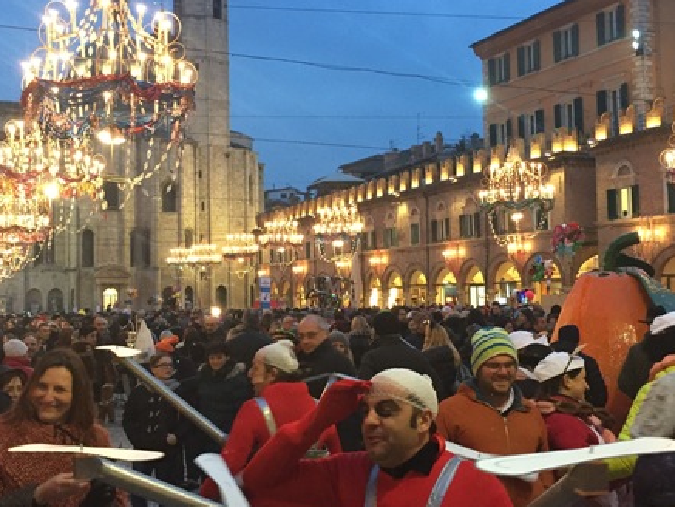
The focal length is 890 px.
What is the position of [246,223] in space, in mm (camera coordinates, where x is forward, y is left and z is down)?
(60110, 6122, -2034)

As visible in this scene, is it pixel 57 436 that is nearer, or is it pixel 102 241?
pixel 57 436

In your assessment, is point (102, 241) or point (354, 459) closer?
point (354, 459)

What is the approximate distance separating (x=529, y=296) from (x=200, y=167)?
3566 centimetres

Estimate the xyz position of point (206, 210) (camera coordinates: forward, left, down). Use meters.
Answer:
(59.07, 8.67, -2.82)

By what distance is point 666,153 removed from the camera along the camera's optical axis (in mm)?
22189

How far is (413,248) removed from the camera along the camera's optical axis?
1634 inches

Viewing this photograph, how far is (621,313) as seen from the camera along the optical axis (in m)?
8.04

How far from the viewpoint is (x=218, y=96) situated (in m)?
59.3

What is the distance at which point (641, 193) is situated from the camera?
94.8 feet

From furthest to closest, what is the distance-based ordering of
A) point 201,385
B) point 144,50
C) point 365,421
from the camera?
point 144,50 → point 201,385 → point 365,421

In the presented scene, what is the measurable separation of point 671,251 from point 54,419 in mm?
26785

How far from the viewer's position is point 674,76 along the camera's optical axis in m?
31.2

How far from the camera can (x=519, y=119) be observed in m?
37.2

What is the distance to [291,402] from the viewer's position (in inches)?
180

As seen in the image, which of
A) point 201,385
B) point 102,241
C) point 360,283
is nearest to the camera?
point 201,385

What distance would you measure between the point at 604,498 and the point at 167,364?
4.46 meters

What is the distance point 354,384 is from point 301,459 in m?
0.40

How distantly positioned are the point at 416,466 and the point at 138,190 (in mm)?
58023

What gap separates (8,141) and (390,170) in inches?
1347

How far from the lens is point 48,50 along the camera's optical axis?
13.8 metres

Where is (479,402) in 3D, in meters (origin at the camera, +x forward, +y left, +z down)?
(4.14, -0.66, 0.69)

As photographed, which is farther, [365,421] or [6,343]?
[6,343]
